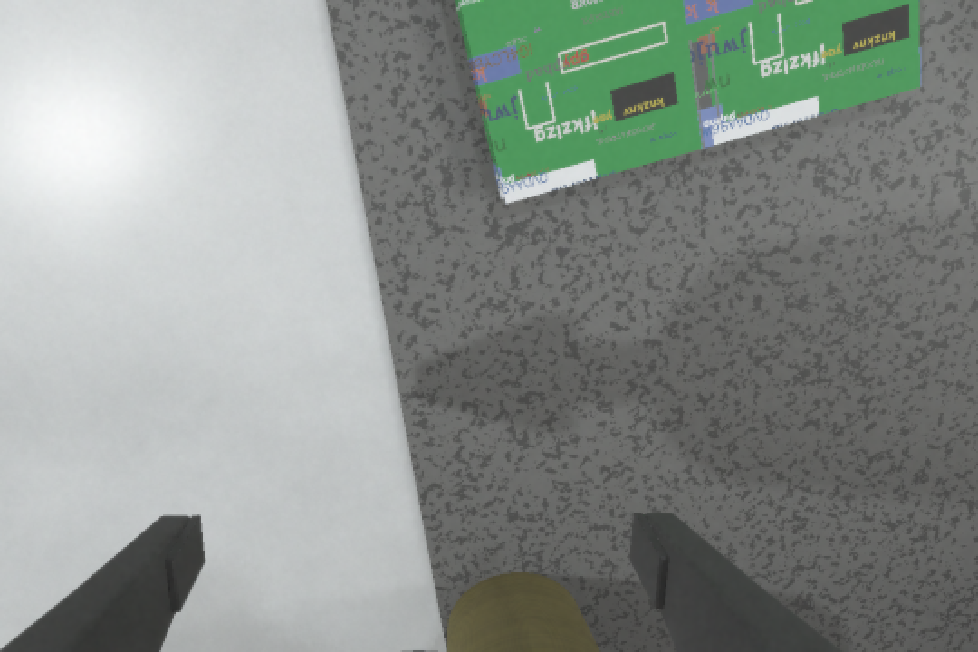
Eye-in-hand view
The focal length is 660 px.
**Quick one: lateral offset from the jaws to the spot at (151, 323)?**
That's 8.5 cm left.

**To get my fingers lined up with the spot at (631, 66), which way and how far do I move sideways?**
My estimate is 5.7 cm right.

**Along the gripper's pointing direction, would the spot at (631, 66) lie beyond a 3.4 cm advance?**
yes

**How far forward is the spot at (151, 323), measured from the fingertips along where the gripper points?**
About 8.6 cm, forward only.

